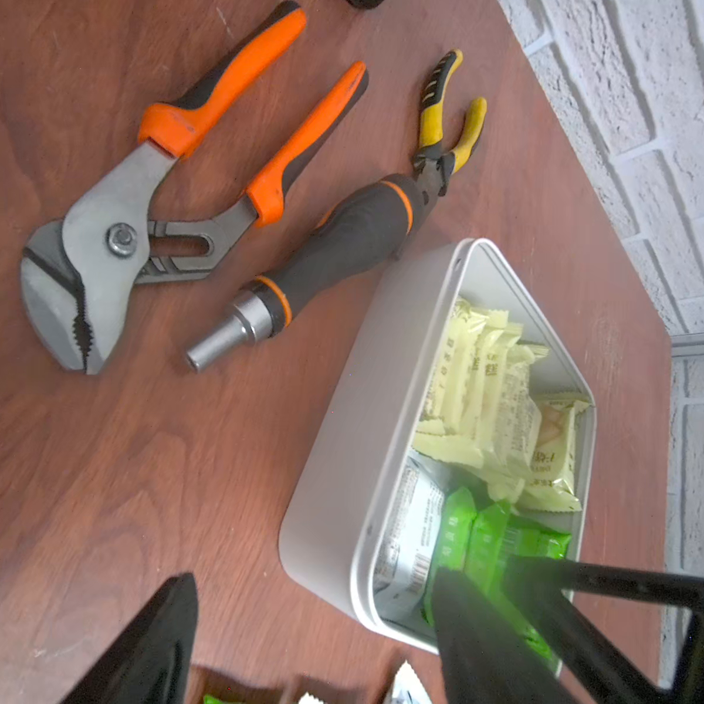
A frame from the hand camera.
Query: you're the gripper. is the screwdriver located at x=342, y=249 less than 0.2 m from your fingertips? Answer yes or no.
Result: Yes
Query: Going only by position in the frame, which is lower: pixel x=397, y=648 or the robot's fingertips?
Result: Pixel x=397, y=648
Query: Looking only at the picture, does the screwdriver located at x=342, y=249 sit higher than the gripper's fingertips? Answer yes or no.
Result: Yes
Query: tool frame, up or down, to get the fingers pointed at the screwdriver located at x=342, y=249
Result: Up
